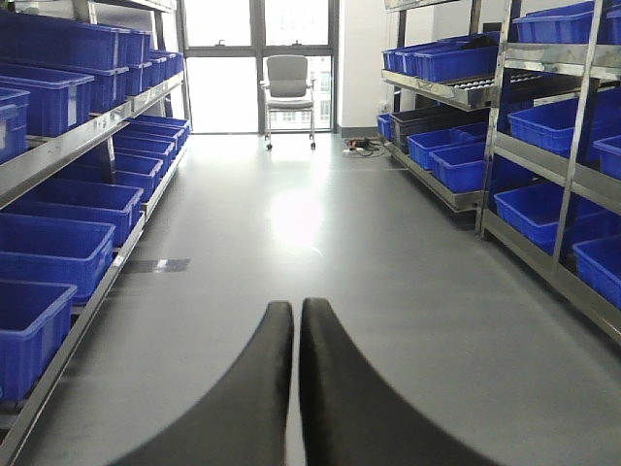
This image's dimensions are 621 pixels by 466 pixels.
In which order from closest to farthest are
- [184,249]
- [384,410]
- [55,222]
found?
[384,410] < [55,222] < [184,249]

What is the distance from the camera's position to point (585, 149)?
1.733 metres

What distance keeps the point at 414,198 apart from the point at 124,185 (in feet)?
6.003

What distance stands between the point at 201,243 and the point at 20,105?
1507 mm

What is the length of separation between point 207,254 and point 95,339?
78.5 cm

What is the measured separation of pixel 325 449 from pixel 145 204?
2.575m

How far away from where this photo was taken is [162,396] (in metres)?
1.459

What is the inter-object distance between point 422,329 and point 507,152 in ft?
3.307

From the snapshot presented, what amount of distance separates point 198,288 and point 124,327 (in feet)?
1.218

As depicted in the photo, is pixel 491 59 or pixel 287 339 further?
pixel 491 59

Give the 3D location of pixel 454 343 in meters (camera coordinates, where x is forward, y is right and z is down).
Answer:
(1.693, 0.546, 0.463)

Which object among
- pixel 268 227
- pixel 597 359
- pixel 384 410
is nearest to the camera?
pixel 384 410

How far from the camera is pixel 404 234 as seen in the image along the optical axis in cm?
263.7

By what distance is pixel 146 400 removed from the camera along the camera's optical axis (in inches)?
56.94

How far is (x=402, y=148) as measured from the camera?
11.771 feet

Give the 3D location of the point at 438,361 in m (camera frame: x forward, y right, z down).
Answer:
(1.592, 0.458, 0.496)

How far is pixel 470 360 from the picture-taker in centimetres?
159.3

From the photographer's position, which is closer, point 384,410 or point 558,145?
point 384,410

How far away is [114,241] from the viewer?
1978mm

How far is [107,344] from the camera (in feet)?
5.657

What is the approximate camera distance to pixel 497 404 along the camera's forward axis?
4.598ft

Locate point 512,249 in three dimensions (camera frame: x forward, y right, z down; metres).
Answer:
(2.224, 0.984, 0.172)
